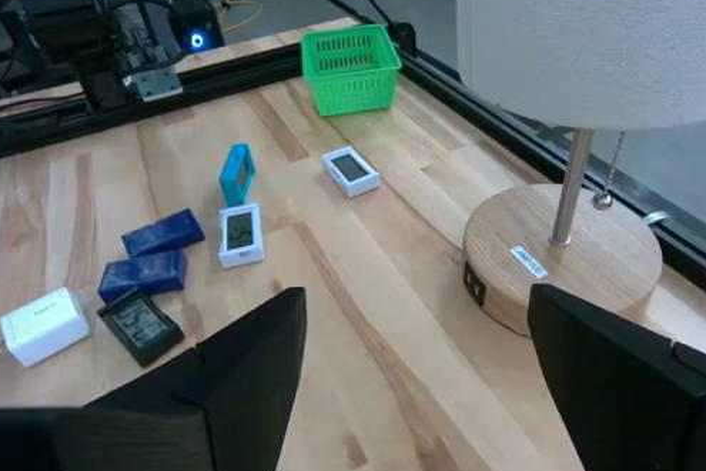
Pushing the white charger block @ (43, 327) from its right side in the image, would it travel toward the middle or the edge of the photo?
The edge
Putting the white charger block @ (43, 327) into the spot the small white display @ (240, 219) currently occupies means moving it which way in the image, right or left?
Right
